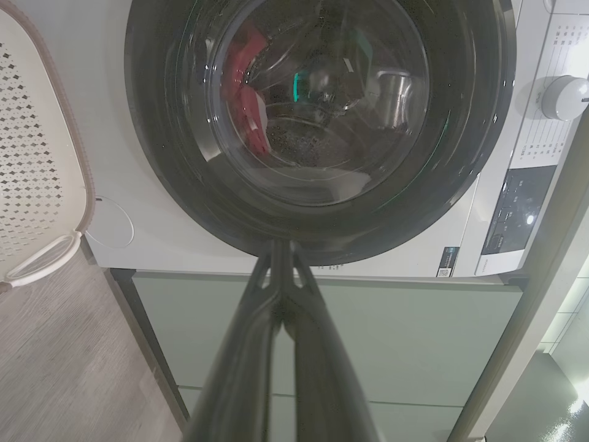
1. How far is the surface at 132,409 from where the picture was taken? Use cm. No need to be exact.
78 centimeters
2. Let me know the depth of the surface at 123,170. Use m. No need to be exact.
0.52 meters
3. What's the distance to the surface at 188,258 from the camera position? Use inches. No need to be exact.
24 inches
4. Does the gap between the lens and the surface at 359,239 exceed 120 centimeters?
nope
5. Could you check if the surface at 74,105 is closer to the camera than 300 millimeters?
nope
